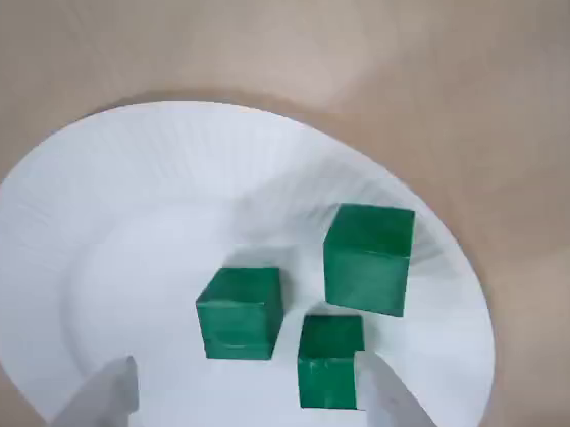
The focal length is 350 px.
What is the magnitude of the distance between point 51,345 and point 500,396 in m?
0.174

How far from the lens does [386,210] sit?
0.106 metres

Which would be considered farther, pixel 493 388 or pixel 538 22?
pixel 493 388

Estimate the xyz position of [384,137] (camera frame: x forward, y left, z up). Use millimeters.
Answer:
(105, -29, 22)

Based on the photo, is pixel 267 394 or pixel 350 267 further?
pixel 267 394

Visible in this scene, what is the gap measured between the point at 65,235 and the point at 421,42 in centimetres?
12.4

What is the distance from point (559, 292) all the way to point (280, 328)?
0.091m

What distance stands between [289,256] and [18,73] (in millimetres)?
102

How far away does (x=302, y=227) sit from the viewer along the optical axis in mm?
113

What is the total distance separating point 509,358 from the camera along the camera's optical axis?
0.411ft

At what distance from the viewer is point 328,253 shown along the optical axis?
9.1 centimetres

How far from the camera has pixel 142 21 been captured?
0.100m

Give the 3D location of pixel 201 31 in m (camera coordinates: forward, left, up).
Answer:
(0.100, 0.023, 0.050)

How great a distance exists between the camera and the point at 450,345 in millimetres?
120

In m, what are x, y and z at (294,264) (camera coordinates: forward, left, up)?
(0.118, -0.003, -0.017)

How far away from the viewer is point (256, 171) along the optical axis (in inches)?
4.19

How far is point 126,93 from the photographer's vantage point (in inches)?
4.20

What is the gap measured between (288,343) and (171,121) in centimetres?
8.6

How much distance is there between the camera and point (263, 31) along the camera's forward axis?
99mm
